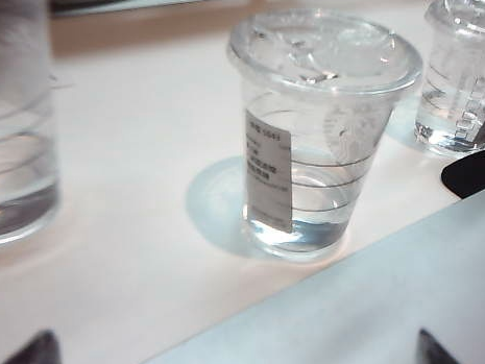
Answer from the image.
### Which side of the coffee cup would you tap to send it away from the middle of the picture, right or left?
left

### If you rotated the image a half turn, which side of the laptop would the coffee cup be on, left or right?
right

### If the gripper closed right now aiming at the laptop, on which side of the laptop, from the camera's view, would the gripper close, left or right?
left

